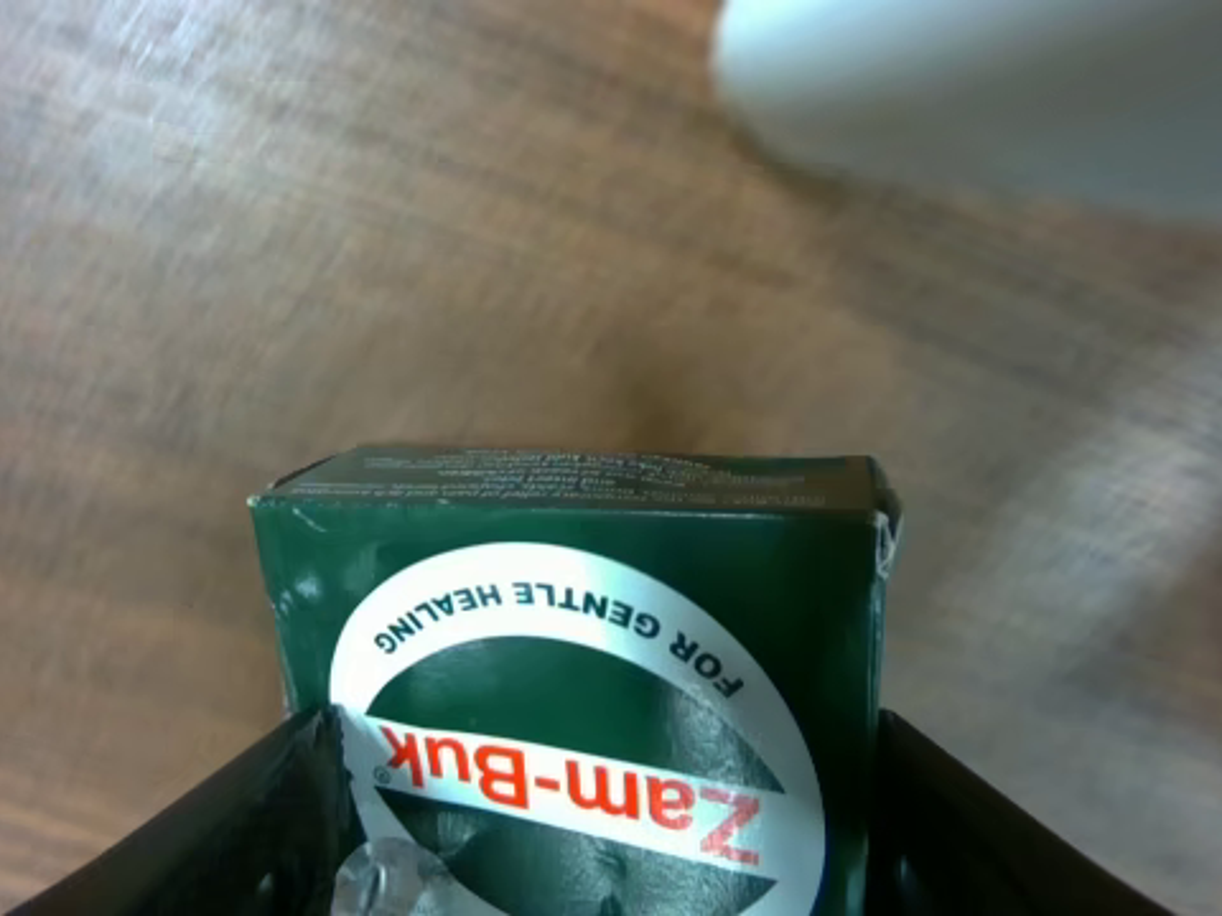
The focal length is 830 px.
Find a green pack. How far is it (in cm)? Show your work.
Position in the image: (581, 624)
Opposite edges: (287, 677), (877, 692)
Apparent size = √((877 − 287)² + (692 − 677)²) = 590 px
Actual size ≈ 6.1 cm
Distance from the camera = focal length × actual size ÷ apparent size = 830 × 6.1 ÷ 590 = 8.6 cm
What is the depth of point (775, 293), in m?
0.11
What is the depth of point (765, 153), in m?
0.10
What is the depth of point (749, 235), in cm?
10.7
